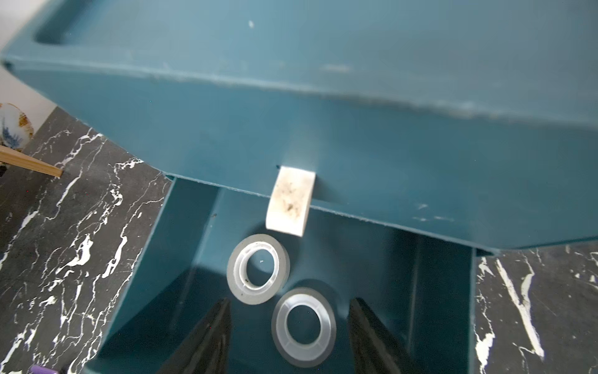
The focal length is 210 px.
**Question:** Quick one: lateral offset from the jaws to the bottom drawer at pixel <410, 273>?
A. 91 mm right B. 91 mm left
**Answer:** A

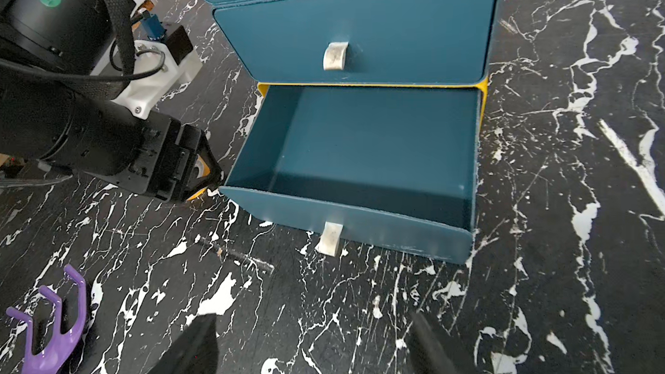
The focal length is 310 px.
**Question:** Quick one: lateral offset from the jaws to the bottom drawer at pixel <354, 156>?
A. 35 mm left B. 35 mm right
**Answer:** B

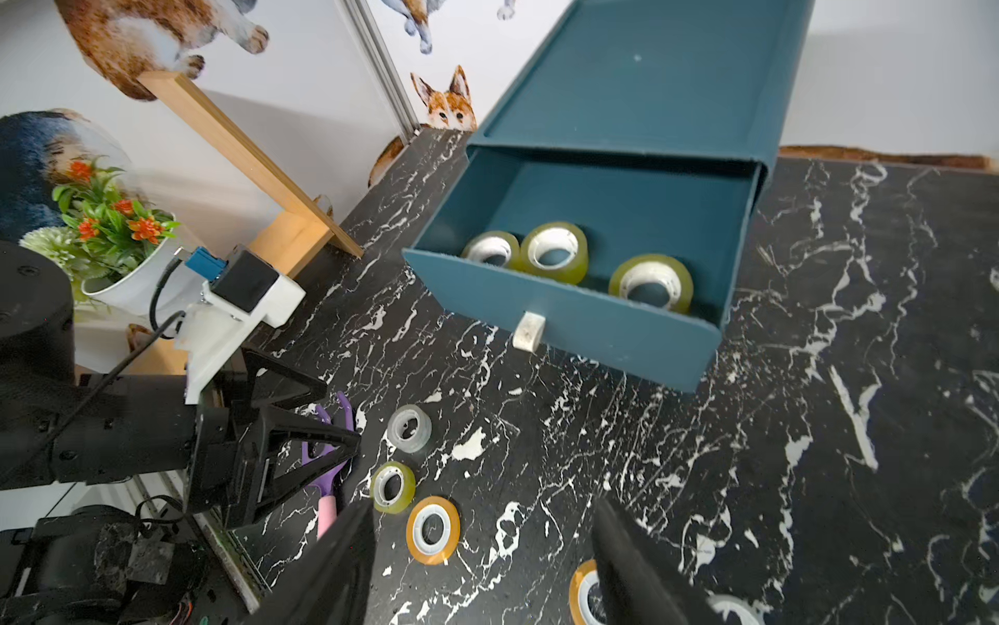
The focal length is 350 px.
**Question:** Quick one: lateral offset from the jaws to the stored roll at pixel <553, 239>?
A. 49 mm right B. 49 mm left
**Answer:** A

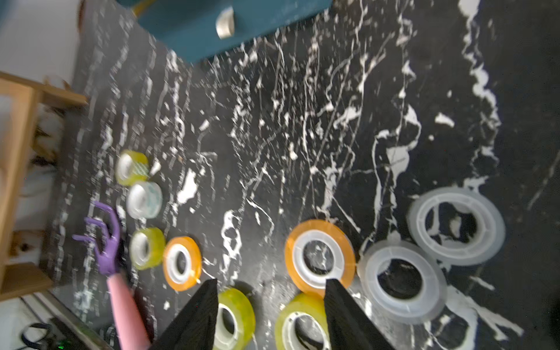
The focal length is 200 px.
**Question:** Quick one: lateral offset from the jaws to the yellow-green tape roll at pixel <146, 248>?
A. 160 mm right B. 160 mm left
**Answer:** B

